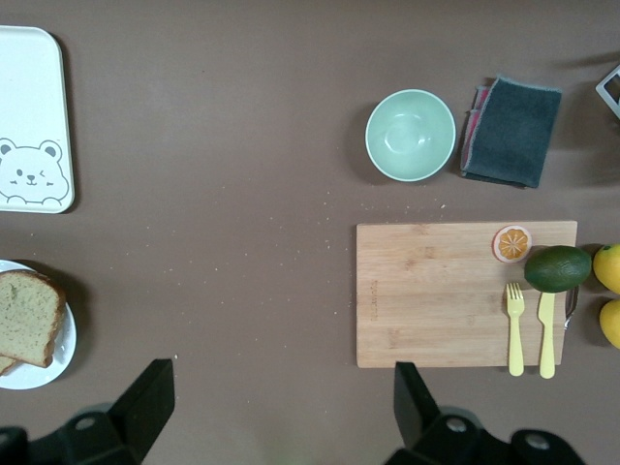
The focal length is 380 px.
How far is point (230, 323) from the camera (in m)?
0.622
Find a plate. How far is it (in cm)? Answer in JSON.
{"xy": [24, 377], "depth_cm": 63.3}
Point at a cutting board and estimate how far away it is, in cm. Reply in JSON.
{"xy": [431, 280], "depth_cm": 57.8}
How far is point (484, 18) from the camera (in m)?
0.516
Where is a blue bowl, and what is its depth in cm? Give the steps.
Position in the image: (410, 128)
Endpoints: (389, 177), (431, 94)
Size in pixels = sqrt((431 - 389)^2 + (177 - 94)^2) = 93 px
Real size ≈ 12.0 cm
Depth = focal length * real size / size in pixels = 380 * 12.0 / 93 = 49.0 cm
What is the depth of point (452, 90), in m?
0.536
